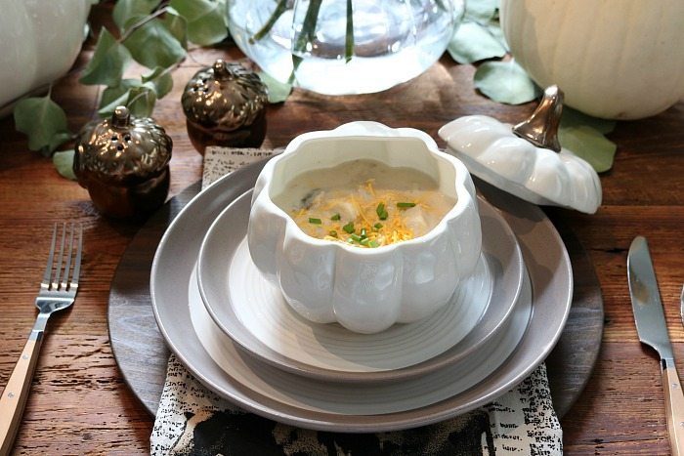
- camera to the round wooden charger distance pls
- 84.2 cm
- Which lies at a shorter distance from the camera: the pumpkin bowl lid or the white pumpkin soup bowl?
- the white pumpkin soup bowl
- Find the depth of the stacked plate at (347,360).
- 80.5 cm
- Let me know the depth of point (81,387).
- 83.9 cm
